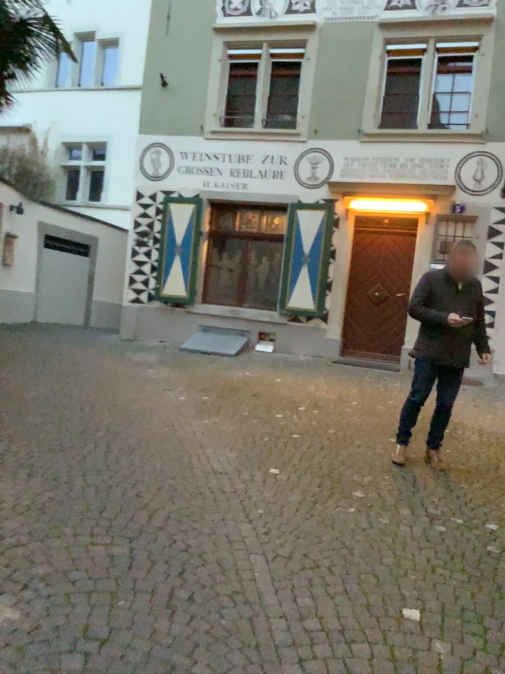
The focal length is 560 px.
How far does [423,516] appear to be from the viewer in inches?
134

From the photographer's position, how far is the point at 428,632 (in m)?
2.25

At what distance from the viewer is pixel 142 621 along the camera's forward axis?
6.86 feet

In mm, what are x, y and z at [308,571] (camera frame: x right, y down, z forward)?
(264, 1132, 2645)

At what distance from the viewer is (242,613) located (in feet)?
7.42

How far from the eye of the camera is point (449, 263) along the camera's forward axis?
4.27 meters

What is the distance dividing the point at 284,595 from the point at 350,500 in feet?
3.98

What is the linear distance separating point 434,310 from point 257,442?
5.67 feet

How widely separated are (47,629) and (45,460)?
1.69 m

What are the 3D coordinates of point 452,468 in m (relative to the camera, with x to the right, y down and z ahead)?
(1.56, 1.08, 4.38)

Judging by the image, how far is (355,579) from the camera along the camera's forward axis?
8.57ft

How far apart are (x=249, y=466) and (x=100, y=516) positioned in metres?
1.37

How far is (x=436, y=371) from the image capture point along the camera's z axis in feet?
13.9

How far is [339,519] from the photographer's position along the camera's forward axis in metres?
3.26

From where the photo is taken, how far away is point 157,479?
3.56m

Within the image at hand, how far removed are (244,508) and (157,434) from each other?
1401 mm

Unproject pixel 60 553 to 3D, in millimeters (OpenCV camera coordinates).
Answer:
(-838, 978, 2473)
